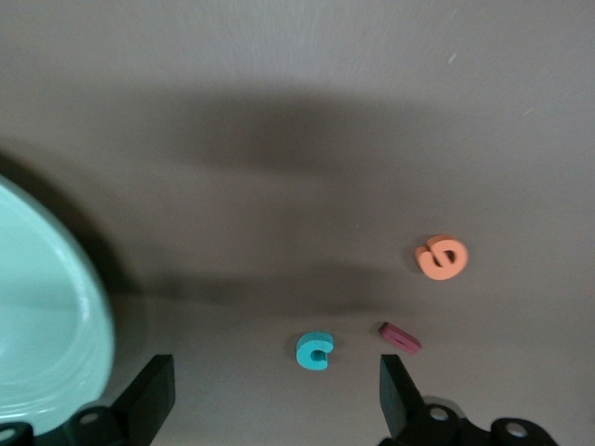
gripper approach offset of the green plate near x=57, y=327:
43 mm
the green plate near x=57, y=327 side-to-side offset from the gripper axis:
131 mm left
